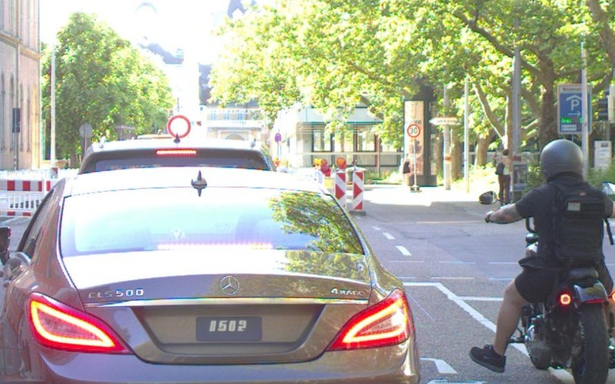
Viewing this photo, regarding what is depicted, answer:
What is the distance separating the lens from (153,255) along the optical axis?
32.7 feet

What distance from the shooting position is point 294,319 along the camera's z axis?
9757mm

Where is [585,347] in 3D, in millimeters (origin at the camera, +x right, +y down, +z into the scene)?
(1704, 948, 14495)

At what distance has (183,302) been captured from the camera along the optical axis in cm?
968

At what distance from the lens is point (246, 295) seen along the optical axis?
965cm

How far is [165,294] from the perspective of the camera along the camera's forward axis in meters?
9.65

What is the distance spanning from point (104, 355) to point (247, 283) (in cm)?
66

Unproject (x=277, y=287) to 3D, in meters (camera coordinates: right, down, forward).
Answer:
(-0.12, 0.39, 9.70)

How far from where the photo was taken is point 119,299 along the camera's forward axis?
9658mm

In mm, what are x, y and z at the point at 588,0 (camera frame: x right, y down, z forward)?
(7027, -4764, 58989)

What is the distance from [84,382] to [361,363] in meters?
1.14

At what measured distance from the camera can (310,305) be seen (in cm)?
970

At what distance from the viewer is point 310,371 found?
31.9 feet

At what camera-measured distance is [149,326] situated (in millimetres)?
9645
